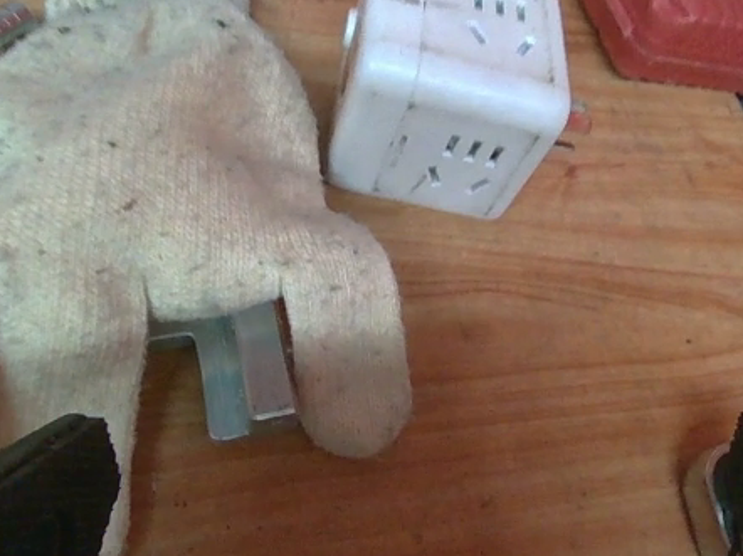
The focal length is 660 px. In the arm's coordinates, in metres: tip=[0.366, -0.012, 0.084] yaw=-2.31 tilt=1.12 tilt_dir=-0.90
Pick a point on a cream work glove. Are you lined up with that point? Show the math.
Cream work glove: at (84, 222)
Spot straight below the gripper: (331, 532)
Offset right in the image ≈ -0.061 m
Offset up in the image ≈ 0.043 m
Image right, in the arm's axes = (cos(yaw), sin(yaw)) = (cos(-2.31), sin(-2.31)) = (-0.674, -0.739)
Image up, in the arm's axes = (-sin(yaw), cos(yaw)) = (0.739, -0.674)
Move = offset right * image right + offset up * image up = -0.061 * (-0.674, -0.739) + 0.043 * (0.739, -0.674) = (0.073, 0.016) m
Goal = tip + move = (0.366, -0.012) + (0.073, 0.016) = (0.439, 0.004) m
Length of the move = sqrt(0.073^2 + 0.016^2) = 0.075 m
Lined up (within 0.02 m)? 0.075 >= 0.02, so no
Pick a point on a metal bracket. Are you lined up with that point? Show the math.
Metal bracket: at (242, 383)
Spot straight below the gripper: (331, 532)
Offset right in the image ≈ -0.026 m
Offset up in the image ≈ 0.025 m
Image right, in the arm's axes = (cos(yaw), sin(yaw)) = (cos(-2.31), sin(-2.31)) = (-0.674, -0.739)
Image up, in the arm's axes = (-sin(yaw), cos(yaw)) = (0.739, -0.674)
Move = offset right * image right + offset up * image up = -0.026 * (-0.674, -0.739) + 0.025 * (0.739, -0.674) = (0.036, 0.002) m
Goal = tip + move = (0.366, -0.012) + (0.036, 0.002) = (0.402, -0.010) m
Length of the move = sqrt(0.036^2 + 0.002^2) = 0.036 m
Lined up (within 0.02 m)? 0.036 >= 0.02, so no
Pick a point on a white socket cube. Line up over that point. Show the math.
White socket cube: at (453, 81)
Spot straight below the gripper: (331, 532)
Offset right in the image ≈ 0.012 m
Offset up in the image ≈ 0.094 m
Image right, in the arm's axes = (cos(yaw), sin(yaw)) = (cos(-2.31), sin(-2.31)) = (-0.674, -0.739)
Image up, in the arm's axes = (-sin(yaw), cos(yaw)) = (0.739, -0.674)
Move = offset right * image right + offset up * image up = 0.012 * (-0.674, -0.739) + 0.094 * (0.739, -0.674) = (0.061, -0.072) m
Goal = tip + move = (0.366, -0.012) + (0.061, -0.072) = (0.427, -0.084) m
Length of the move = sqrt(0.061^2 + (-0.072)^2) = 0.094 m
Lined up already (within 0.02 m)? 0.094 >= 0.02, so no
